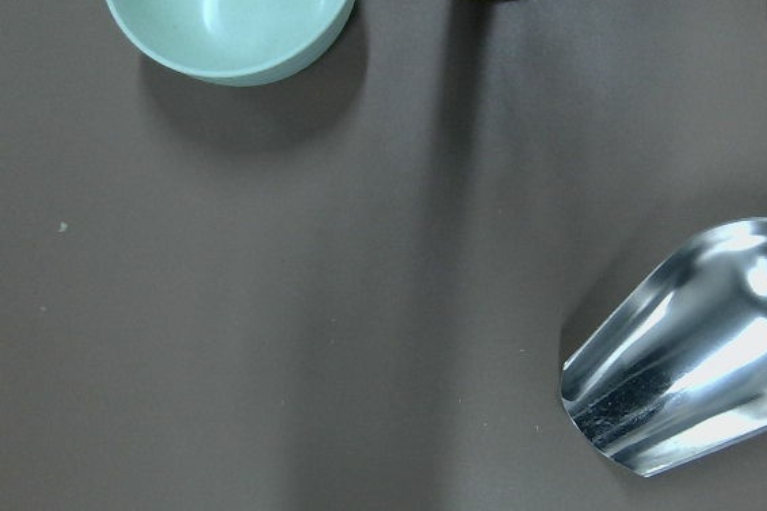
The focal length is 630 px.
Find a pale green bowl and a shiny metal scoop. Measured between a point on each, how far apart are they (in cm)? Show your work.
Pale green bowl: at (239, 22), depth: about 35.7 cm
Shiny metal scoop: at (741, 334), depth: about 31.0 cm
Gap across the image: about 31.6 cm
Depth gap = 35.7 - 31.0 = 4.7 cm
Straight-line distance = sqrt(gap across the image^2 + depth gap^2) = sqrt(31.6^2 + 4.7^2) = 31.9 cm
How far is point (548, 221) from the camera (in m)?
0.343
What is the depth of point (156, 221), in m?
0.361
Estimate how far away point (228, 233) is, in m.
0.357
